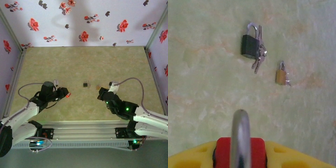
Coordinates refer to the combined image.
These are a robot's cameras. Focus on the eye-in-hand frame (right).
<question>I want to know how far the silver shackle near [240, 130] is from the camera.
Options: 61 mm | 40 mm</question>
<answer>61 mm</answer>
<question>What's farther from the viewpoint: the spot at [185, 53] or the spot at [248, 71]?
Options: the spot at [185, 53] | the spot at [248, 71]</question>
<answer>the spot at [248, 71]</answer>
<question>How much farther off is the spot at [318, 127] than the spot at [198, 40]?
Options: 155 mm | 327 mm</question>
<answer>327 mm</answer>
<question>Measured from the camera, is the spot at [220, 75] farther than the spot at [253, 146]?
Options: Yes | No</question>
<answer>Yes</answer>
